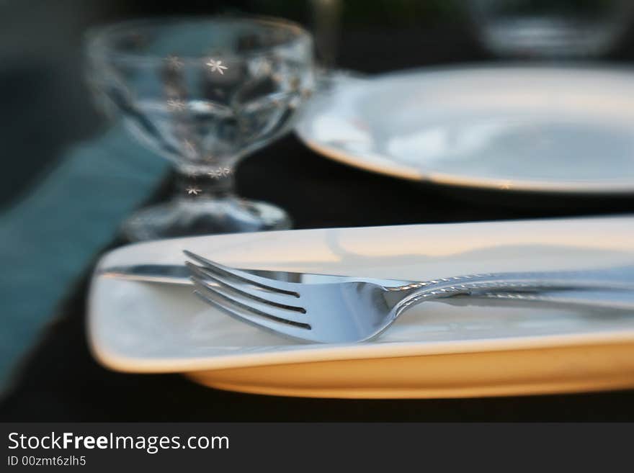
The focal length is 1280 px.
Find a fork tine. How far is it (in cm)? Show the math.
Position in the image: (253, 306)
Edge pixels: (192, 281), (309, 326)
Size in pixels = √((309 - 192)² + (326 - 281)²) = 125 px
Real size ≈ 4.2 cm
Depth = focal length · real size / size in pixels = 1280 · 4.2 / 125 = 43.0 cm
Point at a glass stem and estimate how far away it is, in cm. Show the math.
Position in the image: (205, 184)
Edge pixels: (176, 186), (234, 183)
Size in pixels = √((234 - 176)² + (186 - 183)²) = 58 px
Real size ≈ 2.5 cm
Depth = focal length · real size / size in pixels = 1280 · 2.5 / 58 = 55.2 cm
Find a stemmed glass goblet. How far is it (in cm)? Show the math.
Position in the image: (204, 108)
Edge pixels: (195, 19), (212, 231)
Size in pixels = √((212 - 195)² + (231 - 19)²) = 213 px
Real size ≈ 9.2 cm
Depth = focal length · real size / size in pixels = 1280 · 9.2 / 213 = 55.3 cm
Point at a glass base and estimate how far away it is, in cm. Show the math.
Position in the image: (204, 218)
Edge pixels: (123, 224), (286, 214)
Size in pixels = √((286 - 123)² + (224 - 214)²) = 163 px
Real size ≈ 6.9 cm
Depth = focal length · real size / size in pixels = 1280 · 6.9 / 163 = 54.2 cm
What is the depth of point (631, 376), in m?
0.420
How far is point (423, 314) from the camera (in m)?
0.442
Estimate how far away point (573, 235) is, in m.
0.480
